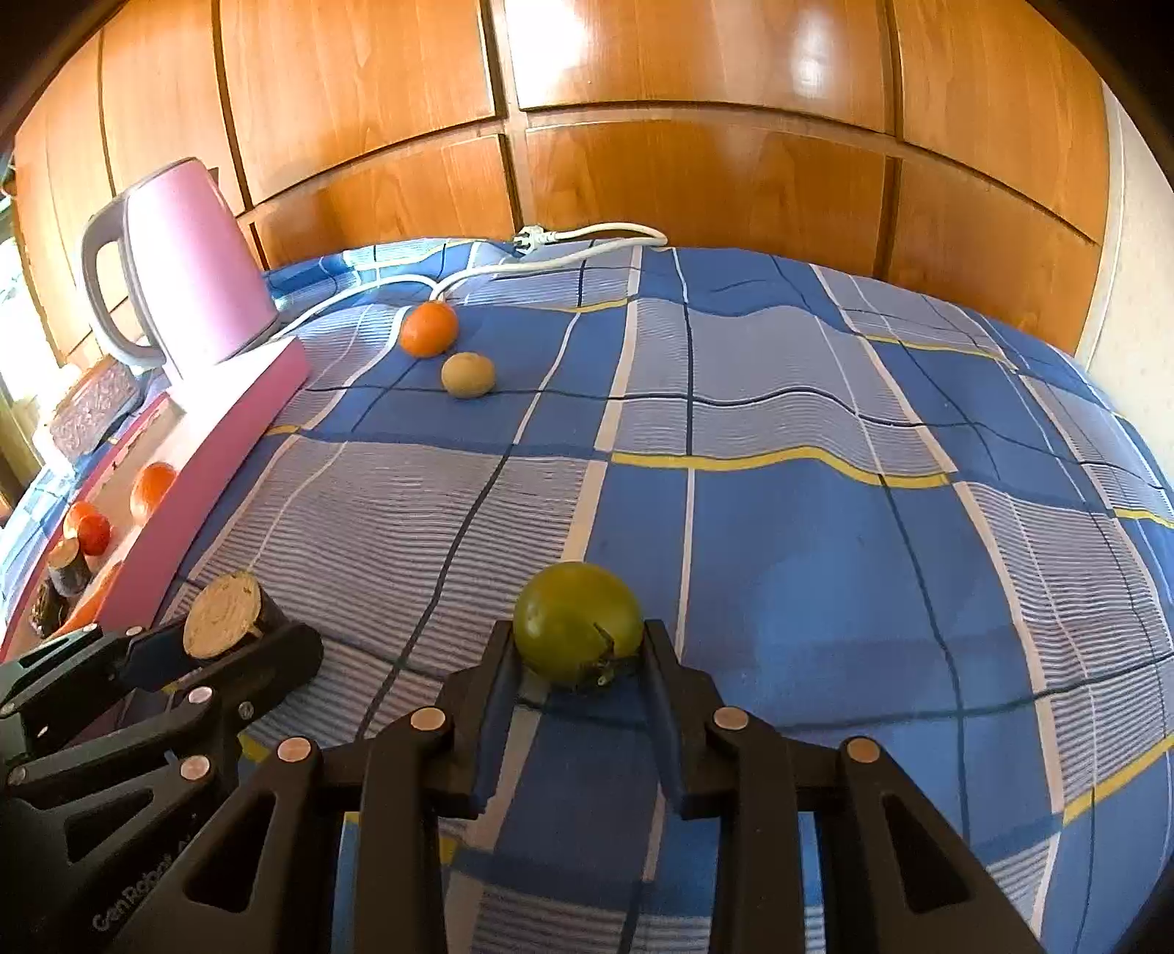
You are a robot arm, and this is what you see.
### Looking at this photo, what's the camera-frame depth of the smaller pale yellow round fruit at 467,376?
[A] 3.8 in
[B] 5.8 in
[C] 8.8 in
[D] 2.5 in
C

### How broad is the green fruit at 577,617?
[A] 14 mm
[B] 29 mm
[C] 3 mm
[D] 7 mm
B

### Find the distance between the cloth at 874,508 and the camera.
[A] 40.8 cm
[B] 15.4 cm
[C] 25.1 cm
B

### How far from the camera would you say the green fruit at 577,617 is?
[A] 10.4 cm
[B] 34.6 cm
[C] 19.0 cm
A

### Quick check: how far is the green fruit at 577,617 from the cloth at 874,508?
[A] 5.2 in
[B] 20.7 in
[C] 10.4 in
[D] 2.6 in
A

